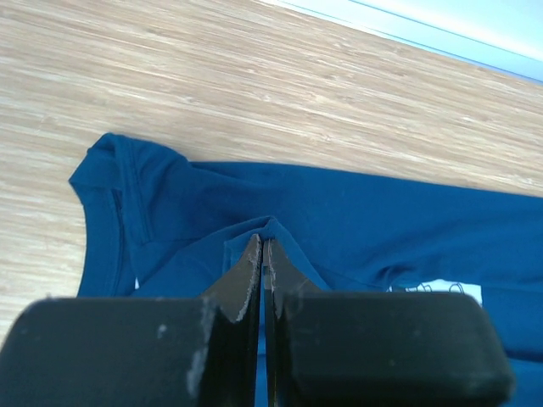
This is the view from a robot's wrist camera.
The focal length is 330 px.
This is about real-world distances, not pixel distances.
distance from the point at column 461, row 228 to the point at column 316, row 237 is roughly 14 centimetres
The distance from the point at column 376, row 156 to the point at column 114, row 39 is 24 centimetres.
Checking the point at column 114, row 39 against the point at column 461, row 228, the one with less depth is the point at column 114, row 39.
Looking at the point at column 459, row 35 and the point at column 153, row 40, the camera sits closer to the point at column 153, row 40.
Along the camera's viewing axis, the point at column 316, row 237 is 28 centimetres out.
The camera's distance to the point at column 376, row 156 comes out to 30 centimetres.
